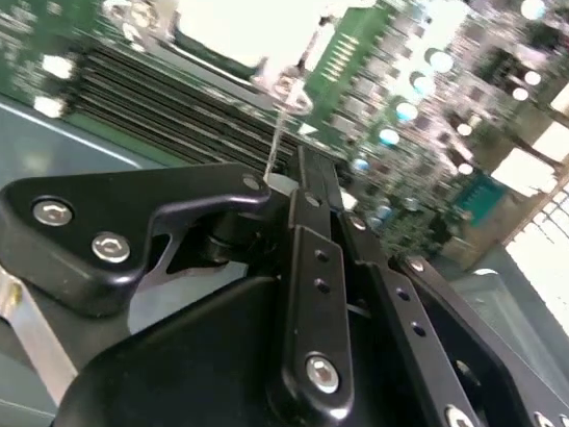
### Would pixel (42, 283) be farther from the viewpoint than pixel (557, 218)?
No

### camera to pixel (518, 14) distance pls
7.0 inches

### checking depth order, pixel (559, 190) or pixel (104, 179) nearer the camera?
Pixel (104, 179)

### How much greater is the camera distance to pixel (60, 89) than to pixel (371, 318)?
3.6 inches

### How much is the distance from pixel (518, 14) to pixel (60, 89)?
8.1 inches

